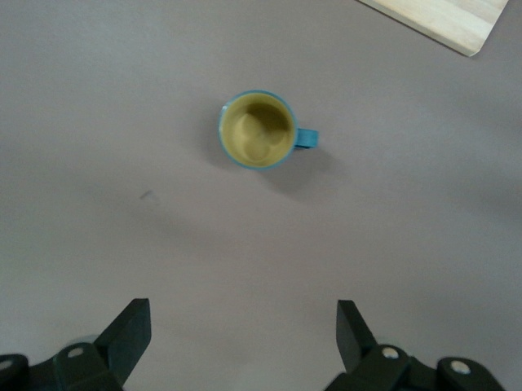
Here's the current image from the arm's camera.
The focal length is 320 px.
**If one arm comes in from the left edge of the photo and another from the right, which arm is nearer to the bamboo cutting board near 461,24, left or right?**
right

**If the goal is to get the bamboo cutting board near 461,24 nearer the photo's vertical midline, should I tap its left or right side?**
right

